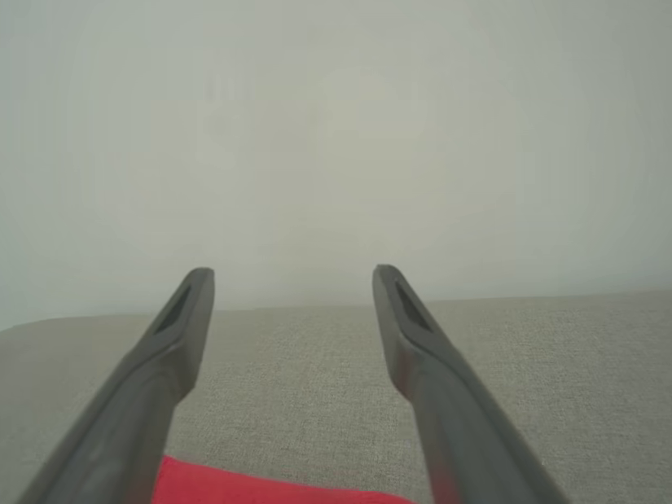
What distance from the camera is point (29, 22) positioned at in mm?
528

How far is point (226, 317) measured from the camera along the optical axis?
1.453ft

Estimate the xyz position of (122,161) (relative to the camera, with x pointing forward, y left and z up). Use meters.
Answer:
(0.579, 0.320, 0.136)

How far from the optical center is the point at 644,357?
0.281 m

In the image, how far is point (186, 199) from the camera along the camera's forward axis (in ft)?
1.901

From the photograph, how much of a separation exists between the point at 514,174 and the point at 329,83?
24.1 cm

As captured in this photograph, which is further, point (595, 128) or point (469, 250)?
point (469, 250)

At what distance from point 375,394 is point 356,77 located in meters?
0.358

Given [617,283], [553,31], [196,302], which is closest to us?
[196,302]

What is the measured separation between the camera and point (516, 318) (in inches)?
13.91

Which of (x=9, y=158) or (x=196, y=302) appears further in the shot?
(x=9, y=158)

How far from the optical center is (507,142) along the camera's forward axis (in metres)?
0.465

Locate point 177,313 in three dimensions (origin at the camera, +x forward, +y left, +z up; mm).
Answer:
(90, 37, -14)

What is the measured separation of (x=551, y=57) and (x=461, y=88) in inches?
3.54

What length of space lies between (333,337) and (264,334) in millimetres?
75

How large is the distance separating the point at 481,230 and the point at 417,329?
1.484 ft

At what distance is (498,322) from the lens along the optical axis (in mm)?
349

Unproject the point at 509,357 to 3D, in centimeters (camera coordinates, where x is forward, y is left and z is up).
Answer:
(30.2, -12.9, -7.9)

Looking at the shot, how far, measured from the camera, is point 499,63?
0.438 meters

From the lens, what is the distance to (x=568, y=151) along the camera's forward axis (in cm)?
45.5

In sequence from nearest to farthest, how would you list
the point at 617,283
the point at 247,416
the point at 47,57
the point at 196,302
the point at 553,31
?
the point at 196,302 < the point at 247,416 < the point at 553,31 < the point at 617,283 < the point at 47,57

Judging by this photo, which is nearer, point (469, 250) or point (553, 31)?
point (553, 31)

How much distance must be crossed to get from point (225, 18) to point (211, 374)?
41.3 cm
